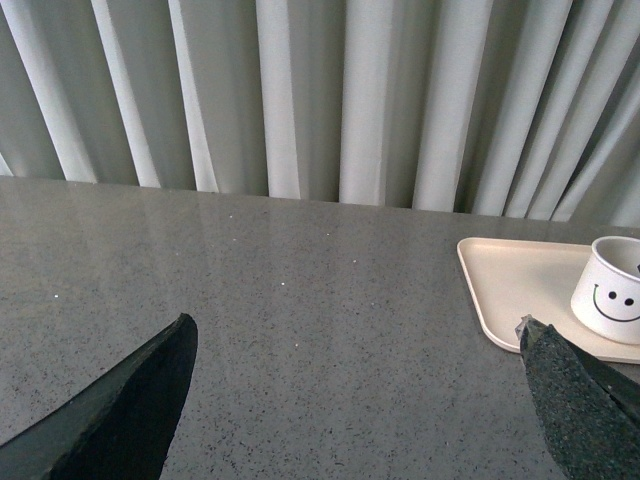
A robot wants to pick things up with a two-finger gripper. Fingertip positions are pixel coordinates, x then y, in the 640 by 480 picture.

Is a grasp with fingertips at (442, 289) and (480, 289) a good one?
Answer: No

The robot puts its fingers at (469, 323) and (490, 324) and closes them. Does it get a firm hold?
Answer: Yes

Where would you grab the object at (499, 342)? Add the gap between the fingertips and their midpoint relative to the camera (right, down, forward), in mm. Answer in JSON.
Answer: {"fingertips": [[464, 312], [488, 312]], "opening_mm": 28, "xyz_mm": [181, 77, 458]}

